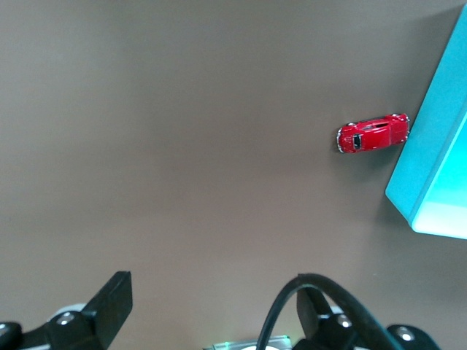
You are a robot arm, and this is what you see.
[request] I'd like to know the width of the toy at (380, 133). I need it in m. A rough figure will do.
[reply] 0.04 metres
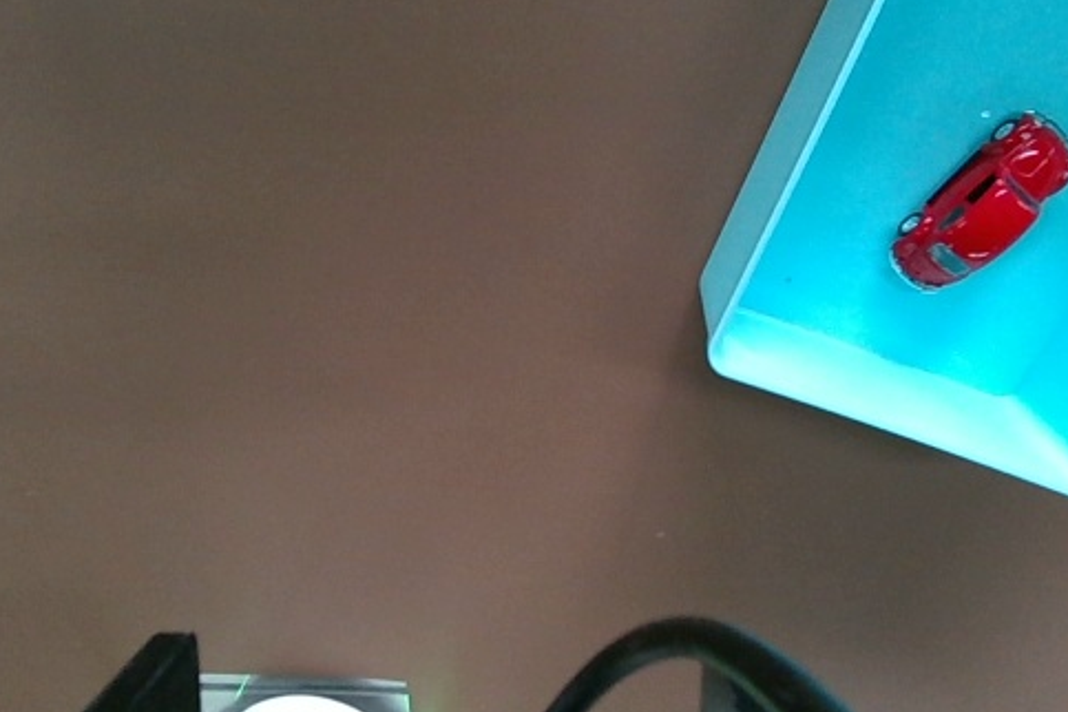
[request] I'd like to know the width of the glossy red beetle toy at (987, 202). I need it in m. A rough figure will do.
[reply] 0.05 metres
